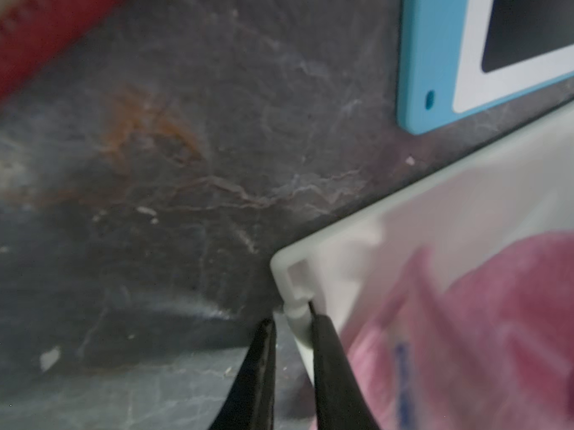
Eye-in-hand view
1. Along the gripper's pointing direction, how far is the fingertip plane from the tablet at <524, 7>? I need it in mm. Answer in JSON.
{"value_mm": 26}
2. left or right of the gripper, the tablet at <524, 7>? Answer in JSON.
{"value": "right"}
